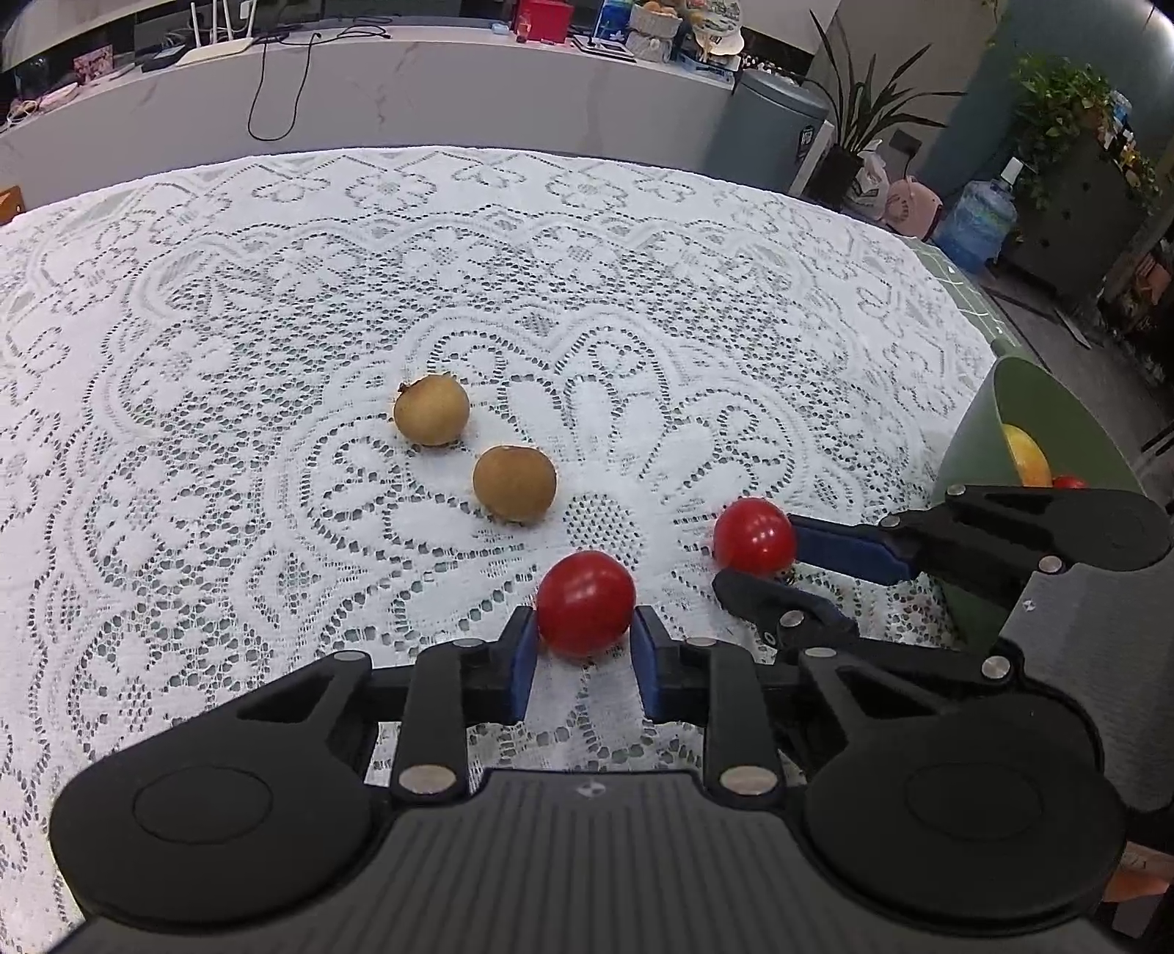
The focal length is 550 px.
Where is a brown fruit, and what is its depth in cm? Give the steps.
Location: (431, 410)
Edge pixels: (392, 410), (469, 410)
Size in pixels = 469 - 392 = 77 px
Physical size ≈ 2.8 cm
Depth = focal length × physical size / size in pixels = 550 × 2.8 / 77 = 20.0 cm
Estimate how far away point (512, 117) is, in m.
1.165
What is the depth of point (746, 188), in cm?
43.3
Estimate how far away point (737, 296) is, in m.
0.313
